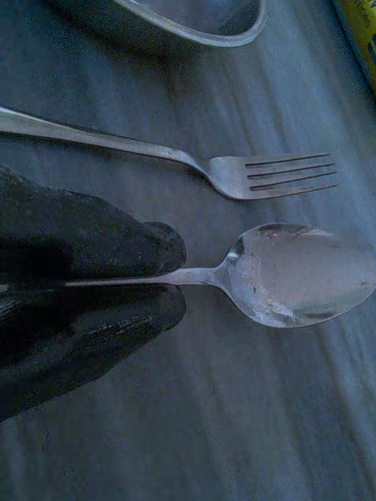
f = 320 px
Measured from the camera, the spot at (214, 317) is eleven centimetres away.
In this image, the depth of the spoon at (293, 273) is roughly twelve centimetres.
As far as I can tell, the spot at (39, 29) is eleven centimetres from the camera.
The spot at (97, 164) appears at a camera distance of ten centimetres.
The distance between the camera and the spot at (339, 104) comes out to twenty-three centimetres.
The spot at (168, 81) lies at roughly thirteen centimetres from the camera.
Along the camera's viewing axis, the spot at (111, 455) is eight centimetres out.
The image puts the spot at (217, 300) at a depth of twelve centimetres.
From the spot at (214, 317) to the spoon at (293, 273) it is four centimetres.
